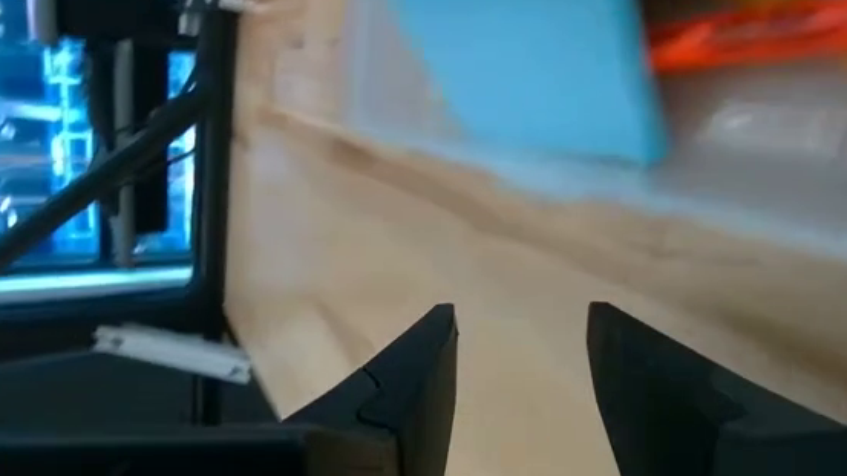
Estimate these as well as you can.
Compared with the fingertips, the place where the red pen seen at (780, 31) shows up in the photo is higher.
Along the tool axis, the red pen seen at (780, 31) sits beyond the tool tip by 1.5cm.
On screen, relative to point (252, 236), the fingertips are lower.
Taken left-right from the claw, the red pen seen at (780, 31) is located 5.1cm right.
